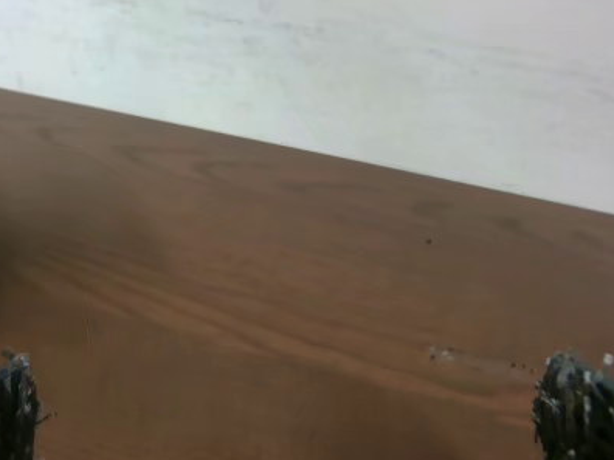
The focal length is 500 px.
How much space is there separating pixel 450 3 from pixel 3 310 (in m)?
0.494

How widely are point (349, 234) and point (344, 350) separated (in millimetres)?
150

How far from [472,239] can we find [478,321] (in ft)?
0.411

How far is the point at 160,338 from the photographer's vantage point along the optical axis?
32.4 centimetres

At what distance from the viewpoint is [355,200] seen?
528 mm

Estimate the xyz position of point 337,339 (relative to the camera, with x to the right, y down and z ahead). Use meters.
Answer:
(0.020, 0.075, 0.348)

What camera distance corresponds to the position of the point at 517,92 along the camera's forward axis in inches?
21.68

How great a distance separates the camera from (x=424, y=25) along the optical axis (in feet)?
1.761

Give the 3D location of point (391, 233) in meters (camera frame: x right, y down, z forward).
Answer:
(0.079, 0.003, 0.483)

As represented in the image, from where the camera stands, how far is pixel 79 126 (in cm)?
58.9

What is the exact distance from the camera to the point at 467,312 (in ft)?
1.301

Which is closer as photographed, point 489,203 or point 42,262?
point 42,262

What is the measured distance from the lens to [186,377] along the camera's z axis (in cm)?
30.1

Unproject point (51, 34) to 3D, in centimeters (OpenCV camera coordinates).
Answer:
(-32.8, -25.1, 62.0)

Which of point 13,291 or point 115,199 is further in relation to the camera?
point 115,199

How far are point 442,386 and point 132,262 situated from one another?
242 millimetres

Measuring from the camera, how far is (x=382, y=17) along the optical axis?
54.0 cm

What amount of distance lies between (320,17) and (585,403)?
536 millimetres

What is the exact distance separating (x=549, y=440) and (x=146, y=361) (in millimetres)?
260

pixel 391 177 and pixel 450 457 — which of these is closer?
pixel 450 457

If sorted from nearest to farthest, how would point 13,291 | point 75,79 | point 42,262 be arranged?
1. point 13,291
2. point 42,262
3. point 75,79

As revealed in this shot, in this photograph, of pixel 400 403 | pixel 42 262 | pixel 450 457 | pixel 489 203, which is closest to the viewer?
pixel 450 457

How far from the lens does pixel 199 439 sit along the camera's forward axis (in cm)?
26.8
